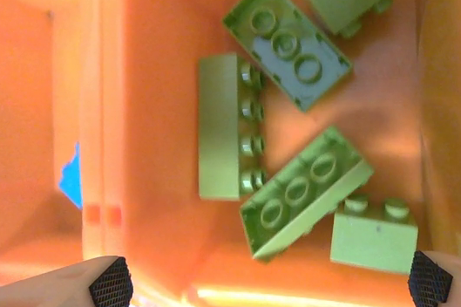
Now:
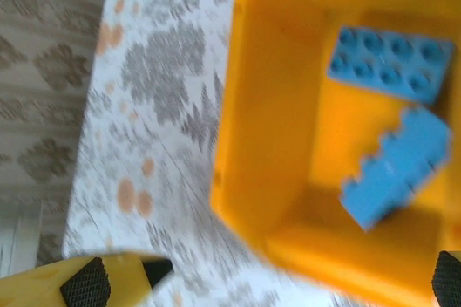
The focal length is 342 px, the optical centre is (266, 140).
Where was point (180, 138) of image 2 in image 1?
out of view
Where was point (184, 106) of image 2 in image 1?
out of view
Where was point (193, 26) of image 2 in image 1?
out of view
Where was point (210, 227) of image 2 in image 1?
out of view
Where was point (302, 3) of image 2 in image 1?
out of view
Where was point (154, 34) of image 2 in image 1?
out of view
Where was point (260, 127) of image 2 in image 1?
out of view
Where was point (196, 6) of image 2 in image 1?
out of view
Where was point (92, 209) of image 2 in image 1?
out of view
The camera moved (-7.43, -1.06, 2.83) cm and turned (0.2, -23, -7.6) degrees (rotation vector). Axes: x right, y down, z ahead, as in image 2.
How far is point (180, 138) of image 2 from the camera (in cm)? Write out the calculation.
Same point in image 1: out of view, so can't triangulate
Depth by eye ≈ 32.9 cm
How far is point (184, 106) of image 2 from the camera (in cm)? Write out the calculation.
Same point in image 1: out of view, so can't triangulate
Depth by eye ≈ 32.9 cm
